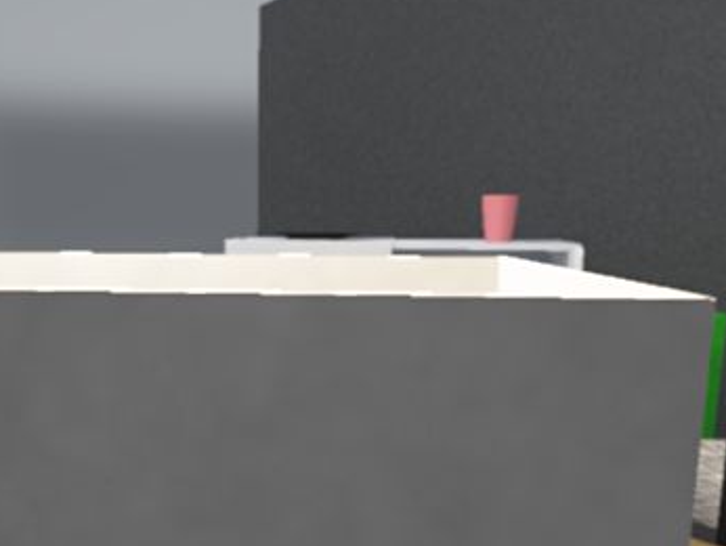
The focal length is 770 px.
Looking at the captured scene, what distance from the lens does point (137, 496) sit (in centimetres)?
35.2

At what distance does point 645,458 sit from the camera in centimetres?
36.2

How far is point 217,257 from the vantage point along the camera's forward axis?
737 mm

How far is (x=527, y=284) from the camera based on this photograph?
0.647 metres

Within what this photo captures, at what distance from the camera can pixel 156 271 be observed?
735 millimetres

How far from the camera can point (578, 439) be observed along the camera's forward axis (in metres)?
0.360

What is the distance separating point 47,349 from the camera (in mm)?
346

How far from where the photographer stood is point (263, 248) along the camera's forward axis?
1.867m

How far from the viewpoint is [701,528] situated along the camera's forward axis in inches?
24.90

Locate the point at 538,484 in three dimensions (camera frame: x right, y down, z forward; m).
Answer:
(0.080, 0.098, 0.360)
